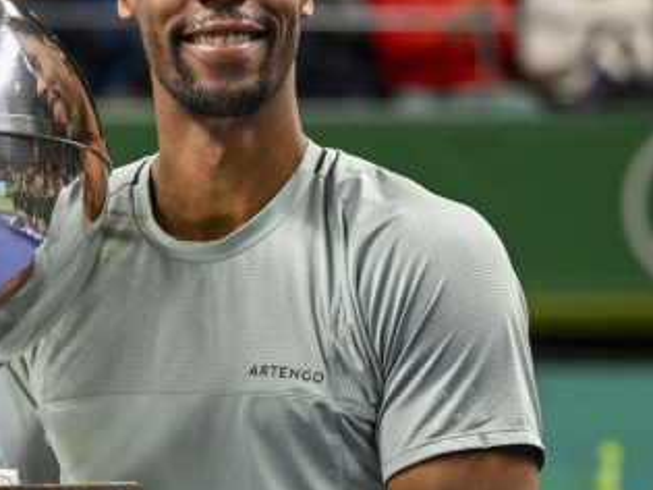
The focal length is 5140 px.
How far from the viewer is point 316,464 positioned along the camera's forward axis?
17.8ft

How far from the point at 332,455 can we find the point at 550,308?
12084 mm

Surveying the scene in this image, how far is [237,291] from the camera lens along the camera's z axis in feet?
18.1

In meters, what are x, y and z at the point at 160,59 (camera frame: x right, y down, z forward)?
(-0.18, -0.20, 5.57)

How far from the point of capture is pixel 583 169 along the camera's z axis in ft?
57.5

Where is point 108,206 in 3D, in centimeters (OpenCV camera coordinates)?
(-24, -4, 573)

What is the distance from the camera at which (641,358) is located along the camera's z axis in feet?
58.3

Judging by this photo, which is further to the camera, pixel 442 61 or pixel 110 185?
pixel 442 61

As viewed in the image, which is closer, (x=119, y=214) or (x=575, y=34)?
(x=119, y=214)

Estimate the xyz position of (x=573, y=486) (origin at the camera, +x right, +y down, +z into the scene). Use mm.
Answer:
(811, 794, 16897)

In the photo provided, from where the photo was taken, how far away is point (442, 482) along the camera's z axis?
5319mm

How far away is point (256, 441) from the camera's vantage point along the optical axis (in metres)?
5.41

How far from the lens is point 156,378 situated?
5.50 m

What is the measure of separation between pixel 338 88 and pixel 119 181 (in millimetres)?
11197

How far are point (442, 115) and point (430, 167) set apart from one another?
0.19 meters

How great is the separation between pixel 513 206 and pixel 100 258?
466 inches

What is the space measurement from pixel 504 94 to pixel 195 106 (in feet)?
39.7

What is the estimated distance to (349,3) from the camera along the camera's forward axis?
17381 millimetres

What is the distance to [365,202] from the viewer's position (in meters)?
5.58

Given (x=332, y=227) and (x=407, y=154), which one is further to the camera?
(x=407, y=154)

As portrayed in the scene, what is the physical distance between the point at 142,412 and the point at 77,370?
149mm
